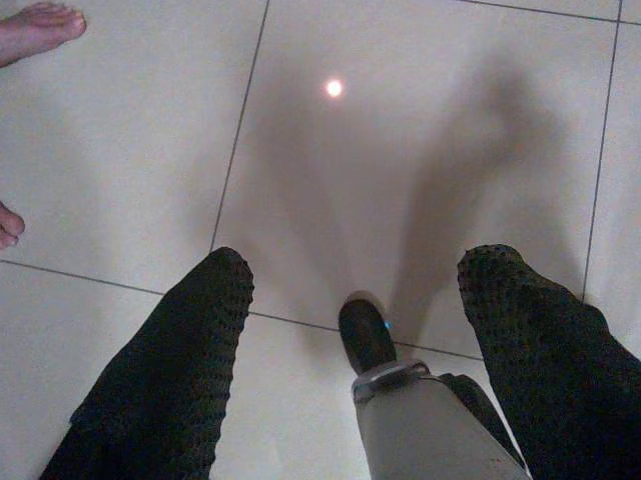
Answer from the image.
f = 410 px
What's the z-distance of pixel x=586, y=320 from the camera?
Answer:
6.7 centimetres
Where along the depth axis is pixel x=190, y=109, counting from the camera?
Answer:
63.1 centimetres
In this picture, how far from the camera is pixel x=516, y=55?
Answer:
61.0 centimetres
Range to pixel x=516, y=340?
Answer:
7.6 centimetres
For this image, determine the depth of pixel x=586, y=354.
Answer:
6.2 centimetres
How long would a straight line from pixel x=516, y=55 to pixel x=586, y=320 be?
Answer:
66.4 centimetres
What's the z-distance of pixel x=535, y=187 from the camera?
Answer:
59.4 centimetres
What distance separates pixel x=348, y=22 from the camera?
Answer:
62.6 centimetres
